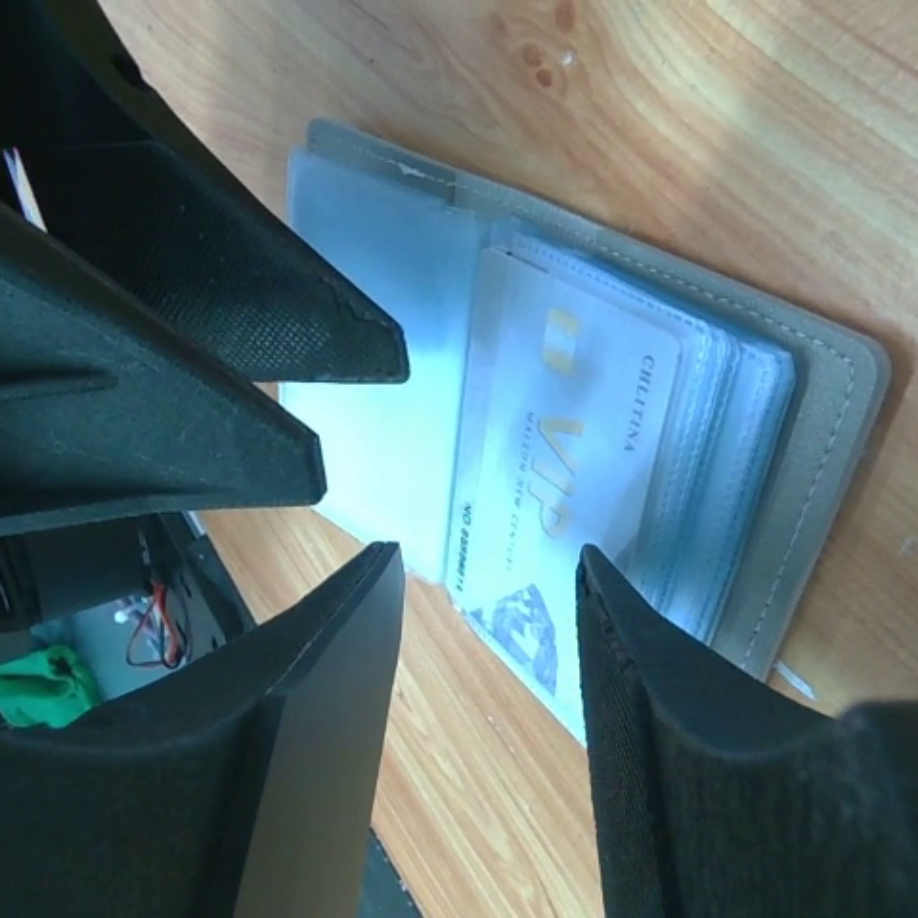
Prompt: Is the card holder seen at (406, 220) positioned to the left or right of the gripper in this frame?
Response: Left.

Prompt: How far ahead, along the approach direction, is the card holder seen at (406, 220) from the gripper fingers, in cm? Round it.
Response: 8 cm.

